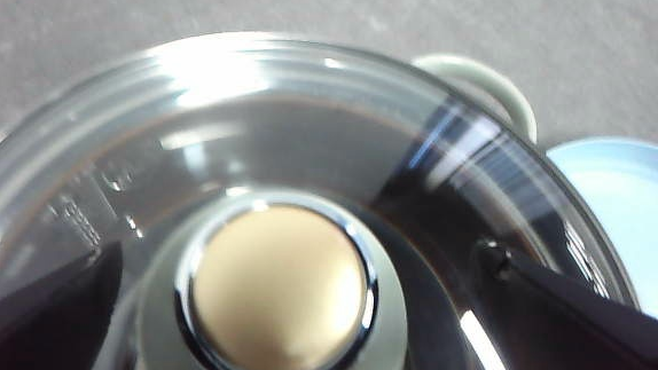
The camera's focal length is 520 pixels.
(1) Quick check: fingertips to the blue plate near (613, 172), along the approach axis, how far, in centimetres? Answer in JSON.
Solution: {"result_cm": 20.9}
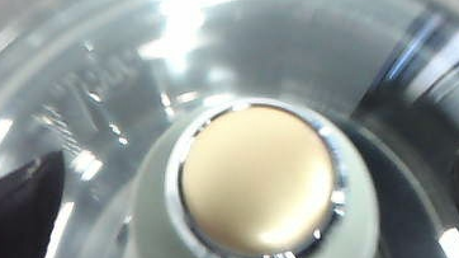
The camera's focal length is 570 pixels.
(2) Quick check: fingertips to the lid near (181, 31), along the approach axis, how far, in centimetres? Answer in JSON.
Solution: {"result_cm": 12.6}
